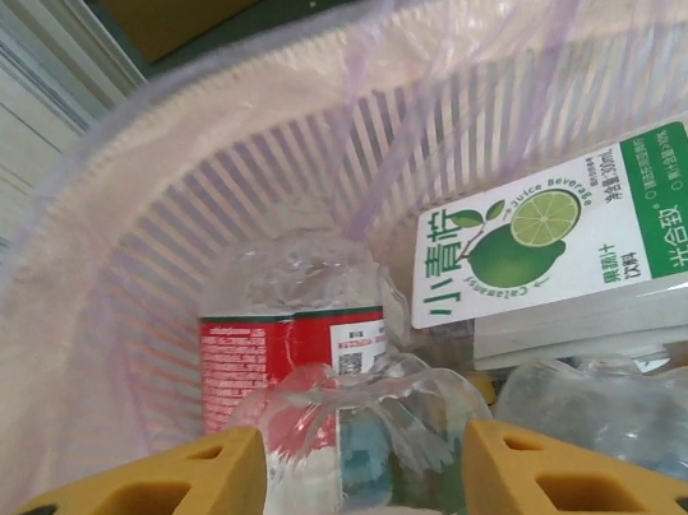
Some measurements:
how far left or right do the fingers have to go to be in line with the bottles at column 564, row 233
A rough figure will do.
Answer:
Right: 0.06m
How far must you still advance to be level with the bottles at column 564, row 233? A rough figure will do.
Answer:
Approximately 0.07m
